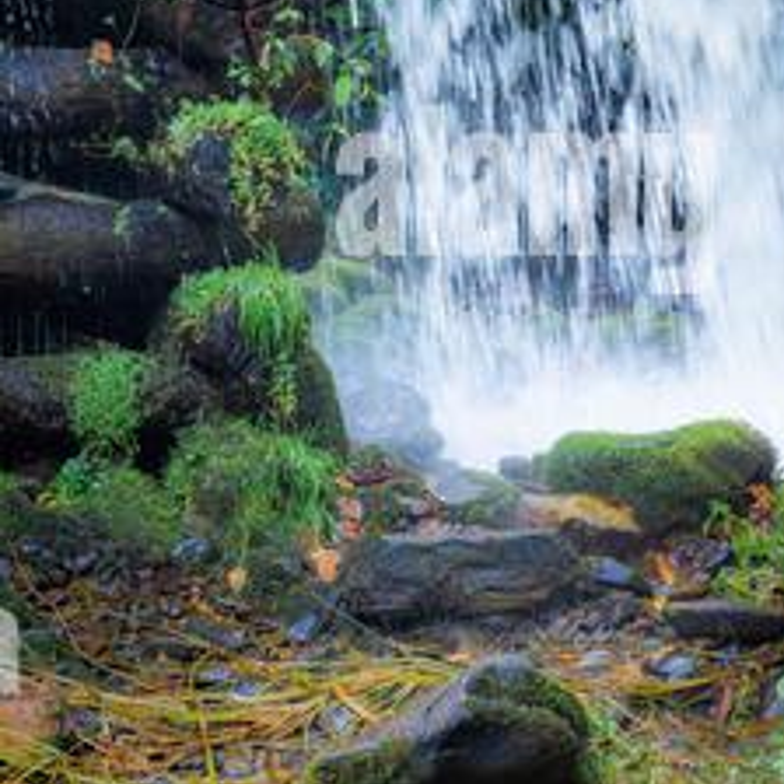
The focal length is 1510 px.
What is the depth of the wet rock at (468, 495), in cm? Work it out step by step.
Edges: (428, 484), (520, 504)
Real size ≈ 33.6 cm
Size in the image = sqrt((520 - 428)^2 + (504 - 484)^2) = 94 px
Distance = focal length * real size / size in the image = 1510 * 33.6 / 94 = 539.7 cm
